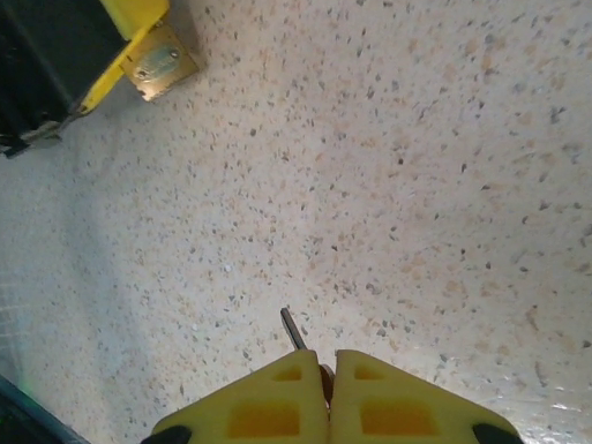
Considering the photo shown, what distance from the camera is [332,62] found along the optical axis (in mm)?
166

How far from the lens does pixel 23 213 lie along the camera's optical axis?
42.5 cm

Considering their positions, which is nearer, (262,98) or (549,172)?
(549,172)

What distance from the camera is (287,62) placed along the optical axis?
18.3 centimetres

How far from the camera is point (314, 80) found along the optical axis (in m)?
0.172

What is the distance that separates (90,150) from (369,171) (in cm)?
23.8

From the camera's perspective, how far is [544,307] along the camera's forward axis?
11.5 centimetres

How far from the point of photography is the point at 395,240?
14.7cm

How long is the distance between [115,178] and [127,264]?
56 millimetres

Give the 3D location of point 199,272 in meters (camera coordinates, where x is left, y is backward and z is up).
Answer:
(0.047, -0.227, -0.025)

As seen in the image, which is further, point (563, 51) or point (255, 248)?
point (255, 248)

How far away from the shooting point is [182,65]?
0.703ft

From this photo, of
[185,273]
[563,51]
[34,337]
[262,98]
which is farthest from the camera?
[34,337]

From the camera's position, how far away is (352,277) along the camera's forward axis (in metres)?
0.160

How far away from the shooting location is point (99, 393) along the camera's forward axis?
0.306m

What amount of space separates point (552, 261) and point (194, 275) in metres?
0.165

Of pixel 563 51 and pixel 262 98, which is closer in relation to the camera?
pixel 563 51

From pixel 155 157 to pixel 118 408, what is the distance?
0.157 meters

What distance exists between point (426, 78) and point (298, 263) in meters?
0.083

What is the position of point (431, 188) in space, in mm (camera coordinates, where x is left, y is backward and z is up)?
(-42, -138, 10)

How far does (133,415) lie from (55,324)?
0.132 metres

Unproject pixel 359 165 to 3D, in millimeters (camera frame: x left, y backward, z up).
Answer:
(-22, -158, 20)

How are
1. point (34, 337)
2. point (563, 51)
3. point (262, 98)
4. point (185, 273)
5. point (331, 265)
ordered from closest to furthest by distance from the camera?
point (563, 51), point (331, 265), point (262, 98), point (185, 273), point (34, 337)
